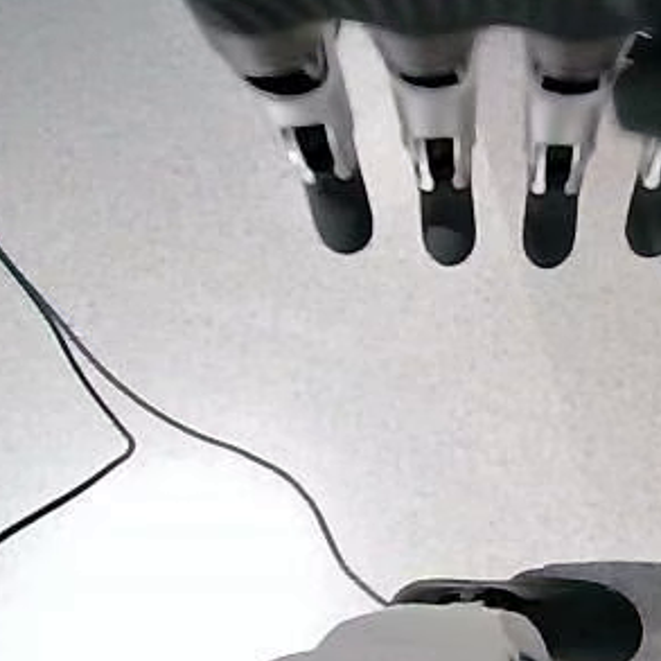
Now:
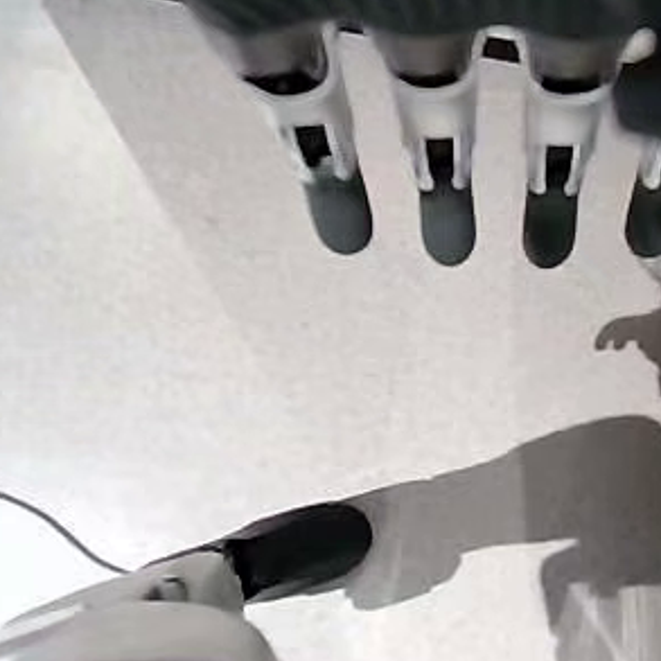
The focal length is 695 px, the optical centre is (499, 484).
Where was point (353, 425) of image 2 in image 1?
[651, 502]
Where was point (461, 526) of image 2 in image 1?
out of view
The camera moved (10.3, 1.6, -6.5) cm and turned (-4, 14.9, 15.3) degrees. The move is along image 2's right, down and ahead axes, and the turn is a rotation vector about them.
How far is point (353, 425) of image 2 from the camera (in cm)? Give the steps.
In image 1: (651, 502)
Lens distortion: small
Corrected for the turn = (651, 502) rotated by (4, -14.9, -15.3) degrees = (463, 438)
Shift in x = 463 - 353 = 110 px
Pixels from centre = 463 - 499 = -36 px
Depth = (focal length * move right - pixels from centre * move ahead) / shift = (695 * 10.3 - (-36) * (-6.5)) / 110 = (7158.5 - 234) / 110 = 6924.5 / 110 = 63.0 cm
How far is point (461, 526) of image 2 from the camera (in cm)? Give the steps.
In image 1: out of view, so can't triangulate
Depth by eye: about 63.6 cm
